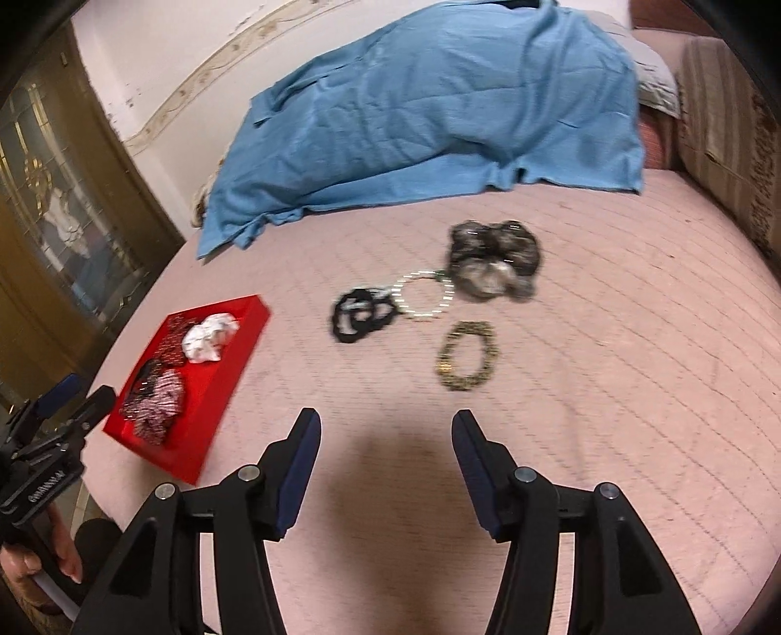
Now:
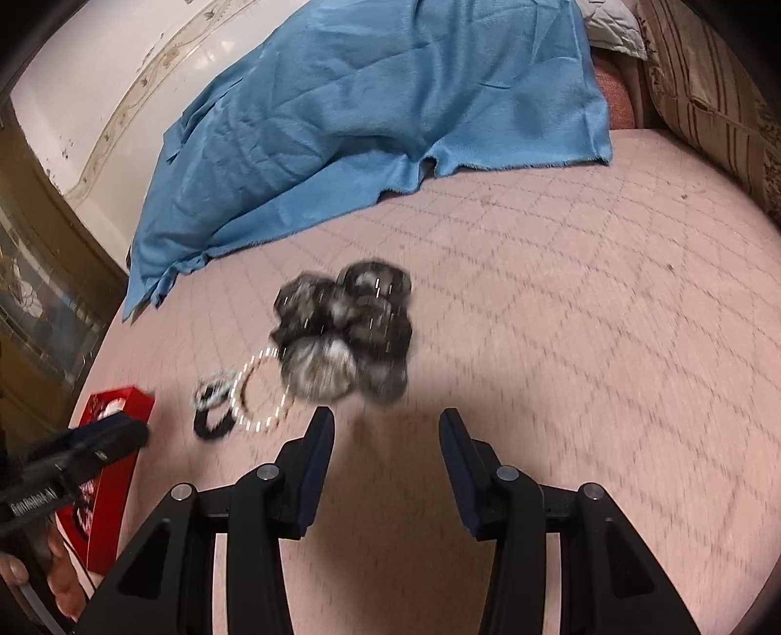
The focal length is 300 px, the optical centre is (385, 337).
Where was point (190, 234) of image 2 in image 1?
[290, 189]
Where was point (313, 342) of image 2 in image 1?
[479, 260]
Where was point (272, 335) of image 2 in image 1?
[447, 254]
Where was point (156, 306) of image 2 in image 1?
[244, 248]
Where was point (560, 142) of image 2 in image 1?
[608, 174]
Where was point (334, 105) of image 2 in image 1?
[454, 113]
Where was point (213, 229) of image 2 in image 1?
[312, 190]
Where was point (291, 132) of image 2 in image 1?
[414, 124]
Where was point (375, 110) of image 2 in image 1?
[484, 125]
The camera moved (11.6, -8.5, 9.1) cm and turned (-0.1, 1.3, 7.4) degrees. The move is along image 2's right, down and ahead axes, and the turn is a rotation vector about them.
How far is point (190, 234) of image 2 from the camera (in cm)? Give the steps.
Same point in image 1: (290, 189)
Lens distortion: too large to triangulate
Estimated depth: about 44.2 cm
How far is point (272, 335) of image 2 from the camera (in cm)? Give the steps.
Same point in image 1: (447, 254)
Lens distortion: small
Without the rotation = (447, 254) rotated by (0.1, -1.3, -7.4) degrees = (429, 247)
Parallax in x = 429 - 272 = 157 px
Pixels from centre = 429 - 385 = 44 px
Depth = (focal length * move right - pixels from centre * move ahead) / parallax = (300 * 11.6 - 44 * 9.1) / 157 = (3480 - 400.4) / 157 = 3079.6 / 157 = 19.6 cm
